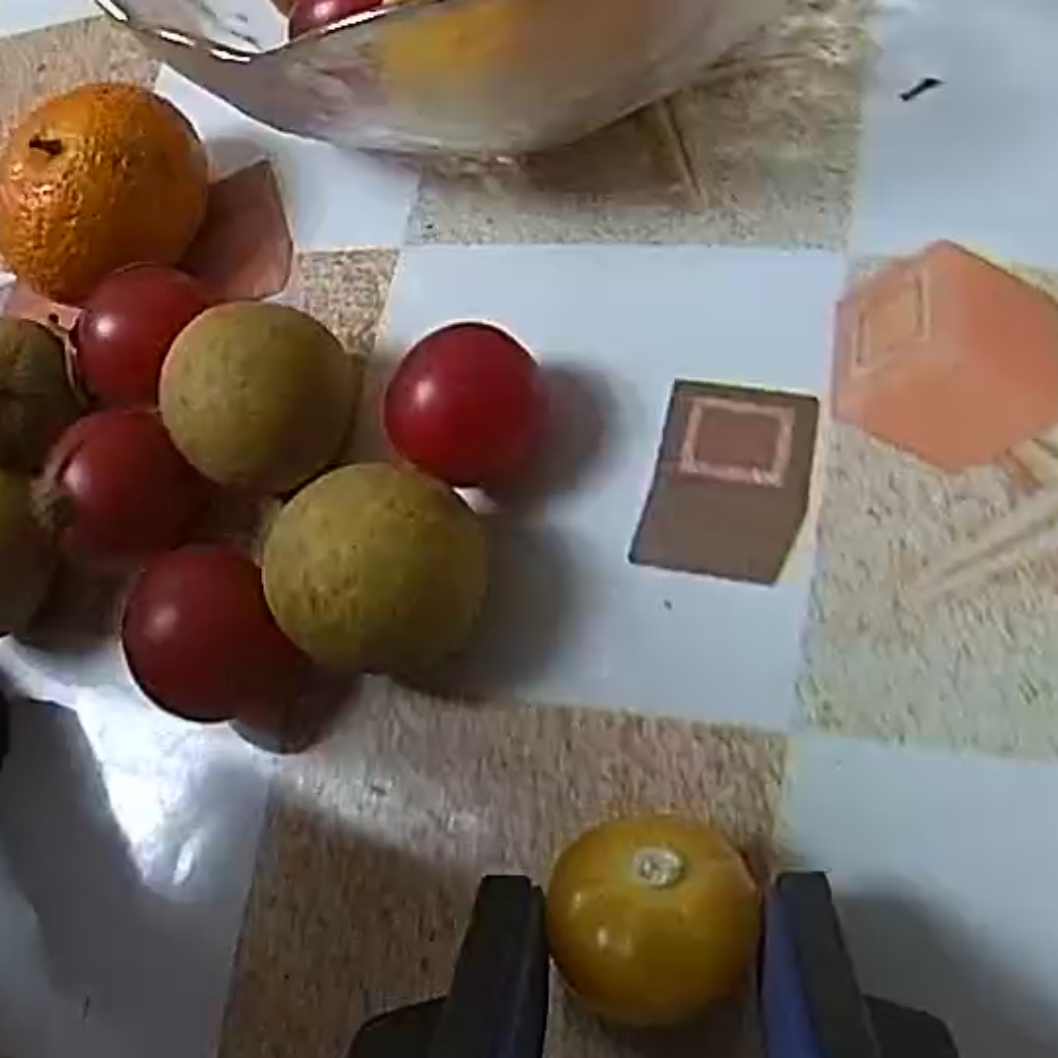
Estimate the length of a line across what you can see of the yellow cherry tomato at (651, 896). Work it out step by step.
Physical size: about 2.3 cm
Opposite edges: (651, 815), (651, 1031)
Size in pixels = 1031 - 815 = 216 px
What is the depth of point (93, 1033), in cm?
14.8
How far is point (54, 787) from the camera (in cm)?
16.0
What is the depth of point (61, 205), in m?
0.16
